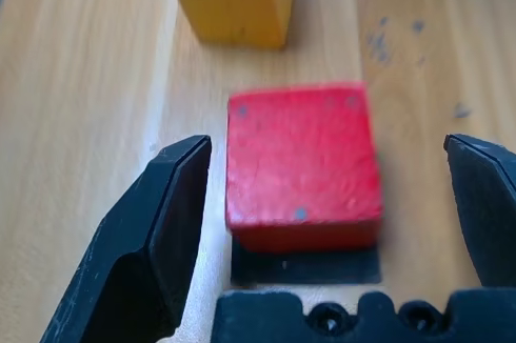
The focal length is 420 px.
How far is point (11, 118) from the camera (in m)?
0.171
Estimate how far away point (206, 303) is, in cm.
13.1
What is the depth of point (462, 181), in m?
0.106
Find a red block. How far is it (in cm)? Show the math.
Location: (303, 187)
Endpoints: (226, 176), (376, 163)
Size in pixels = √((376 - 226)² + (176 - 163)²) = 151 px
Actual size ≈ 3.9 cm
Distance from the camera = focal length × actual size / size in pixels = 420 × 3.9 / 151 = 10.8 cm
